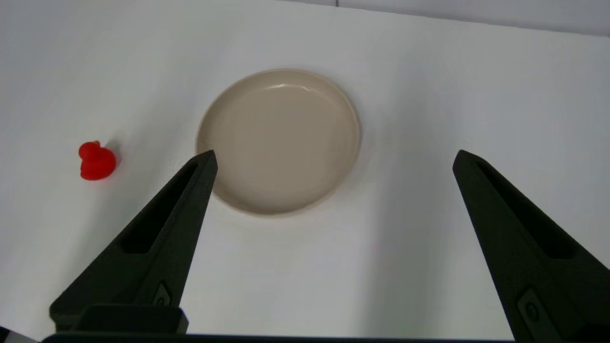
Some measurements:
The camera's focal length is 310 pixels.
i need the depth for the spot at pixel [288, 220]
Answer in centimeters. 38.3 centimeters
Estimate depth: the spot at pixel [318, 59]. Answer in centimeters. 48.5 centimeters
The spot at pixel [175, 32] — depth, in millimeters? 542 millimeters
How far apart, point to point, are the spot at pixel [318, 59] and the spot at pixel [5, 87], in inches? 21.3 inches
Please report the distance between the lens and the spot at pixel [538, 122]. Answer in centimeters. 40.6 centimeters
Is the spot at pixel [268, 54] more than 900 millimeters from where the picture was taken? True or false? false
